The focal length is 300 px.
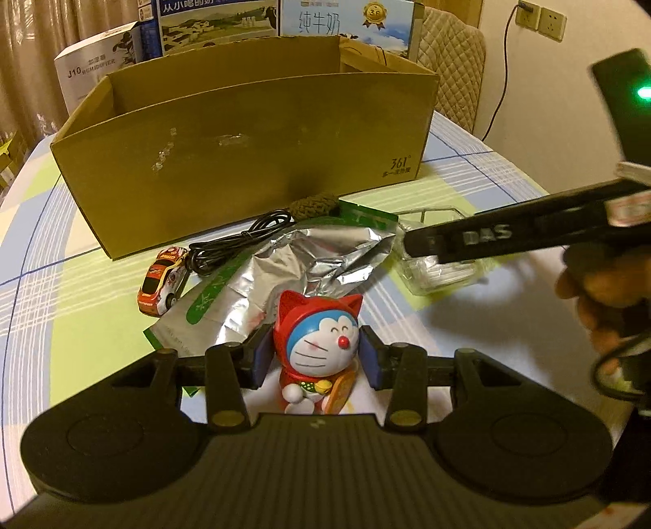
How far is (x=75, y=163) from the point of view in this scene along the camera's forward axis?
160 millimetres

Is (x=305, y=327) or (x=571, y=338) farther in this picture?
(x=571, y=338)

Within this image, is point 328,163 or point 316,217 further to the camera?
point 328,163

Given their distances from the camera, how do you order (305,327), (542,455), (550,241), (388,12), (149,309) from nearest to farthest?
(542,455)
(550,241)
(305,327)
(149,309)
(388,12)

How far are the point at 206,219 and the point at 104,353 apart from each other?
0.473 feet

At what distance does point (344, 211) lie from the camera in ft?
0.87

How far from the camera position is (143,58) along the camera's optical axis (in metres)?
0.34

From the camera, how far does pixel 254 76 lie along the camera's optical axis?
35.6 centimetres

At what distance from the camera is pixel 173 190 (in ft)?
0.71

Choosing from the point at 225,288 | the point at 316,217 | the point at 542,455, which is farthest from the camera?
the point at 316,217

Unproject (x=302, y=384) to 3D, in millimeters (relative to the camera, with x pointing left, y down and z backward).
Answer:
(7, 63, -141)

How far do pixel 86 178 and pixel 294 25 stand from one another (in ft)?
1.81

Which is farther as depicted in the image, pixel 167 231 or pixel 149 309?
pixel 167 231

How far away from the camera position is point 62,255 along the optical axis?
9.40 inches

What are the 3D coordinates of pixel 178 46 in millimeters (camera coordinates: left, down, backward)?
(205, -309, -332)

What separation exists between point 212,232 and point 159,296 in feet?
0.28

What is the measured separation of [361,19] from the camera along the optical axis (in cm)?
44.3

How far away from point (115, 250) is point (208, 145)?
13.2 cm

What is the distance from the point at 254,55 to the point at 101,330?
0.37 m

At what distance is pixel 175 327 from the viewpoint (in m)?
0.17

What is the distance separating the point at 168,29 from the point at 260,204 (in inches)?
12.68

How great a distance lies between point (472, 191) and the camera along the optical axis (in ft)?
1.07

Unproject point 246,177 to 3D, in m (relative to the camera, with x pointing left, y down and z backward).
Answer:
(0.059, -0.066, -0.240)
